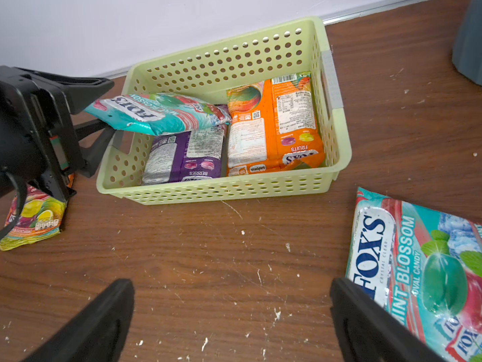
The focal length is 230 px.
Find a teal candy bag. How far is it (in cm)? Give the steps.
Position in the image: (161, 113)
Edges: (95, 116), (226, 111)
Size in pixels = sqrt((226 - 95)^2 + (116 - 111)^2) = 131 px
Real size: about 19.2 cm
Distance = focal length * real size / size in pixels = 230 * 19.2 / 131 = 33.7 cm
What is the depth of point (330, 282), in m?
0.245
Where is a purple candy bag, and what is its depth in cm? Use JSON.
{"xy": [186, 156], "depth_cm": 32.8}
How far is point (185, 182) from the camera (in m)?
0.258
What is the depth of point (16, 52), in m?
0.516
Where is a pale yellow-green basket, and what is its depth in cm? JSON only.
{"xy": [221, 188], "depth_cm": 26.6}
